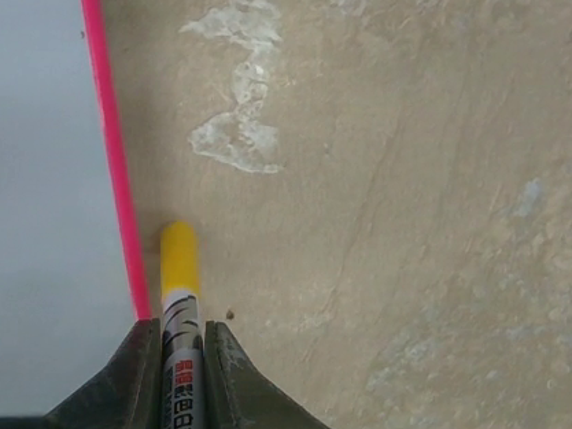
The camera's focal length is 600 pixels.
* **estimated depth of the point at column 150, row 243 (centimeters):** 20.3
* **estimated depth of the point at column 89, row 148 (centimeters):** 18.4
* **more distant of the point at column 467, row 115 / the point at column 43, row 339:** point at column 467, row 115
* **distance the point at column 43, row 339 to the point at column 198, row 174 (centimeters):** 7.8
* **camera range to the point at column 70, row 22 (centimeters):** 16.9
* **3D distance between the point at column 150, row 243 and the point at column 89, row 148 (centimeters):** 4.0
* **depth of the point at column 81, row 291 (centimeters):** 19.5
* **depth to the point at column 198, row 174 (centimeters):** 20.4
